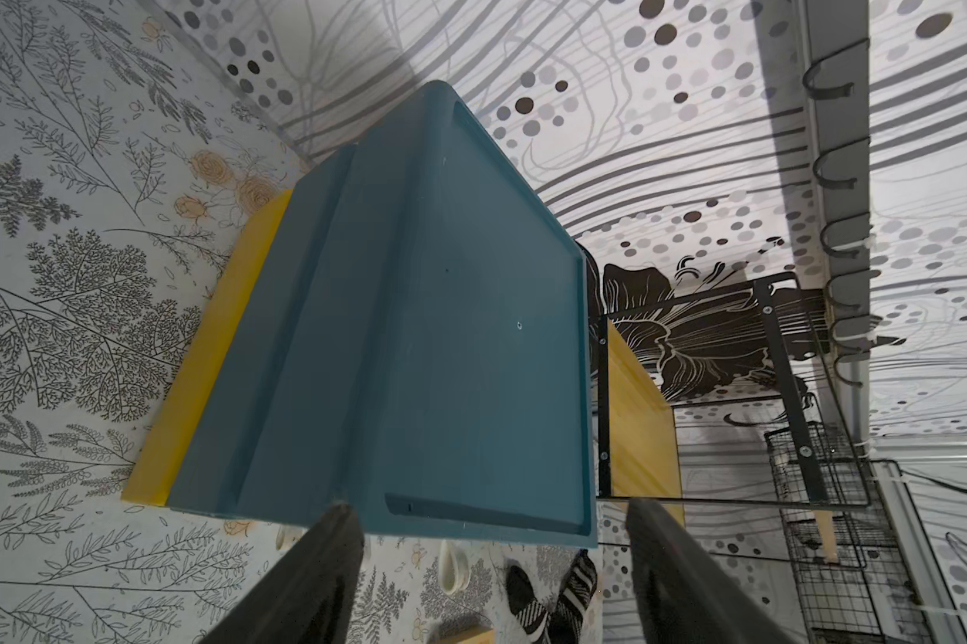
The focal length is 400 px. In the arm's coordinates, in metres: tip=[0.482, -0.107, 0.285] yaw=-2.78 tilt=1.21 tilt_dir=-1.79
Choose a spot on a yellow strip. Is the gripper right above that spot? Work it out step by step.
Yellow strip: pixel (176, 422)
Spot straight below the gripper: (285, 509)
Error right in the image ≈ 0.002 m
Error up in the image ≈ 0.040 m
Image right, in the arm's axes = (cos(yaw), sin(yaw)) = (cos(-2.78), sin(-2.78)) = (-0.935, -0.354)
Image up, in the arm's axes = (-sin(yaw), cos(yaw)) = (0.354, -0.935)
Move = error right × image right + error up × image up = 0.002 × (-0.935, -0.354) + 0.040 × (0.354, -0.935) = (0.012, -0.038) m
Goal = tip + move = (0.482, -0.107) + (0.012, -0.038) = (0.494, -0.145) m
Distance to move = √(0.012² + (-0.038)²) = 0.040 m
Lined up (within 0.02 m)? 0.040 ≥ 0.02, so no
